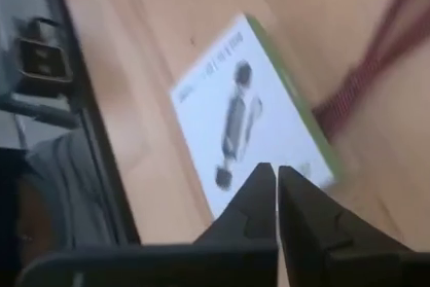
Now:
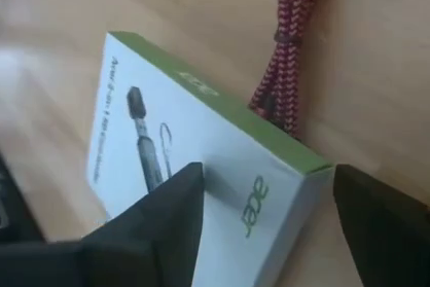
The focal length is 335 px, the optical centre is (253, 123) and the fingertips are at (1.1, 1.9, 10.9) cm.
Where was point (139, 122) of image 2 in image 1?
[240, 88]
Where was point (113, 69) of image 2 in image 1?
[237, 42]
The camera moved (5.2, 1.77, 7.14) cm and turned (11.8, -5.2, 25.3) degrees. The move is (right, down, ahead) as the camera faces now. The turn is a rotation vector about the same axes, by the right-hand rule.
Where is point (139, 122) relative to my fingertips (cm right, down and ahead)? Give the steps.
In image 1: (240, 88)
Lens distortion: small
With the camera's turn undone = (240, 88) rotated by (-11.8, 5.2, -25.3) degrees = (271, 157)
Parallax in x = 271 - 139 = 132 px
Pixels from centre = 271 - 253 = 18 px
Depth = (focal length * move right - pixels from centre * move ahead) / parallax = (335 * 5.2 - 18 * 7.14) / 132 = (1742 - 128.52) / 132 = 1613.48 / 132 = 12.2 cm
Right of the camera = (x - centre x) * depth / focal length = (139 - 253) * 12.2 / 335 = -4.2 cm
Down from the camera = (y - centre y) * depth / focal length = (122 - 123) * 12.2 / 335 = 0.0 cm
Offset = (right, down, depth) - fingertips = (-4.2, 0.0, 12.2) - (1.1, 1.9, 10.9) = (-5.3, -1.9, 1.3) cm
Would closing now pinch that exact spot? no
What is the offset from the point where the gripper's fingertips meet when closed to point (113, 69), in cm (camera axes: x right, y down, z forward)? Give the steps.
In image 1: (237, 42)
Lens distortion: small
With the camera's turn undone = (237, 42) rotated by (-11.8, 5.2, -25.3) degrees = (249, 118)
Parallax in x = 249 - 113 = 136 px
Pixels from centre = 249 - 253 = -4 px
Depth = (focal length * move right - pixels from centre * move ahead) / parallax = (335 * 5.2 - (-4) * 7.14) / 136 = (1742 - (-28.56)) / 136 = 1770.56 / 136 = 13.0 cm
Right of the camera = (x - centre x) * depth / focal length = (113 - 253) * 13.0 / 335 = -5.4 cm
Down from the camera = (y - centre y) * depth / focal length = (69 - 123) * 13.0 / 335 = -2.1 cm
Offset = (right, down, depth) - fingertips = (-5.4, -2.1, 13.0) - (1.1, 1.9, 10.9) = (-6.5, -4.0, 2.1) cm
Would closing now pinch that exact spot? no
